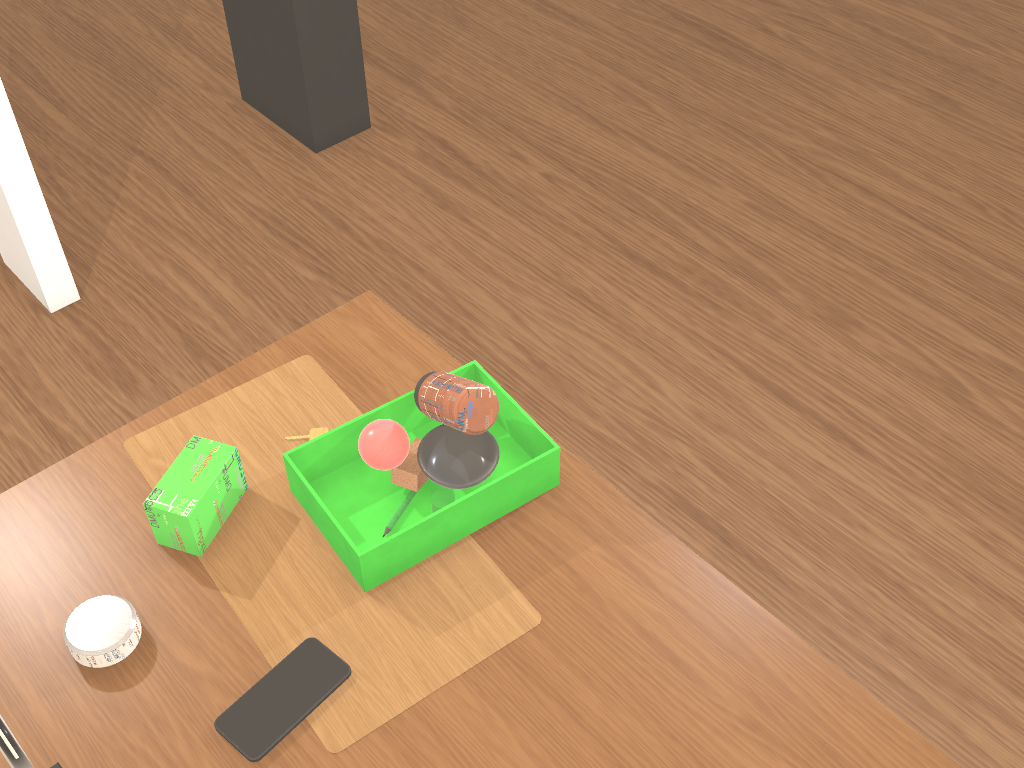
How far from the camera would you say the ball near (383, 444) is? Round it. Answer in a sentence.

From the lens, the ball near (383, 444) is about 1.5 m away.

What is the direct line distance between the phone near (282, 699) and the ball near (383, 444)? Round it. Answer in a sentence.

In the real scene, the phone near (282, 699) and the ball near (383, 444) are separated by 0.3 m, point to point.

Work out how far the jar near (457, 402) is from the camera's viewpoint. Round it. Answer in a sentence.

The depth at the jar near (457, 402) is 1.5 m.

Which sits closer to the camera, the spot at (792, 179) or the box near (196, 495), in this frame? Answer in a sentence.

Weighing the spot at (792, 179) against the box near (196, 495) for camera distance, the nearer is the box near (196, 495).

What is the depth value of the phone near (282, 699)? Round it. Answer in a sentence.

The camera sees the phone near (282, 699) at a depth of 1.4 m.

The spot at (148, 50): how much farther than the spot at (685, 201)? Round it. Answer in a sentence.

The depth gap between the spot at (685, 201) and the farther spot at (148, 50) is 0.6 m.

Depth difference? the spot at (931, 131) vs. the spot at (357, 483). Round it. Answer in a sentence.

The depth offset of the spot at (931, 131) relative to the spot at (357, 483) is 1.7 m.

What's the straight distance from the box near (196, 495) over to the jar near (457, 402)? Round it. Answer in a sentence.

Measured point to point, the box near (196, 495) and the jar near (457, 402) are 0.3 m apart.

